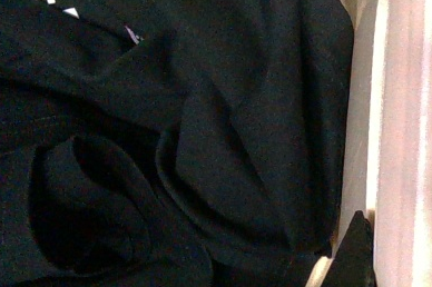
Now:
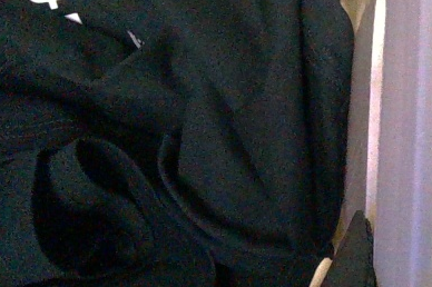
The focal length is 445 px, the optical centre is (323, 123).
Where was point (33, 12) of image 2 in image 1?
[31, 7]
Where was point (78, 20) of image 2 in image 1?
[76, 15]
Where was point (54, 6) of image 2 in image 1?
[51, 0]
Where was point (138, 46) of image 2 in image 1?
[136, 42]
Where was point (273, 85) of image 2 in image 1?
[273, 81]
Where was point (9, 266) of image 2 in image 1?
[6, 263]
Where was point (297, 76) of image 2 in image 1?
[297, 73]
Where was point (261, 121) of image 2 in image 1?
[260, 118]
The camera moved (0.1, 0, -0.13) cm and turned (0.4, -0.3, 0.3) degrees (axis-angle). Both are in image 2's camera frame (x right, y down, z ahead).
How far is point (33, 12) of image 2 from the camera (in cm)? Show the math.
Match in image 1: (31, 7)
Lens distortion: small
With the camera's turn undone = (31, 7) rotated by (-0.4, 0.3, -0.3) degrees = (34, 12)
Shift in x = 34 − 33 = 1 px, too small to triangulate
Depth ≈ 23.6 cm
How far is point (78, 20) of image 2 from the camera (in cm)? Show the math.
Match in image 1: (76, 15)
Lens distortion: small
With the camera's turn undone = (76, 15) rotated by (-0.4, 0.3, -0.3) degrees = (79, 20)
Shift in x = 79 − 78 = 1 px, too small to triangulate
Depth ≈ 23.8 cm
